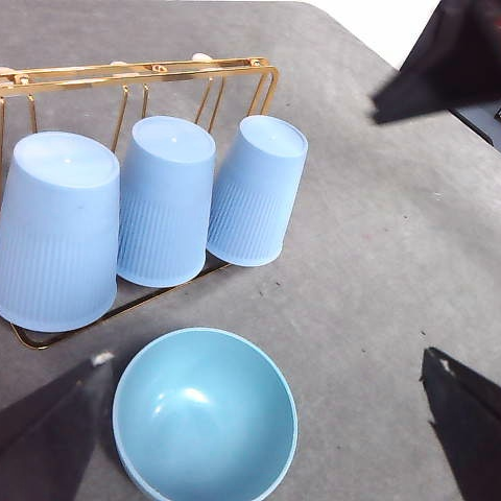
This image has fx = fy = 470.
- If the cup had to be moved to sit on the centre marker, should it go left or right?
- Right.
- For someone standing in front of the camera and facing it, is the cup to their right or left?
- Right.
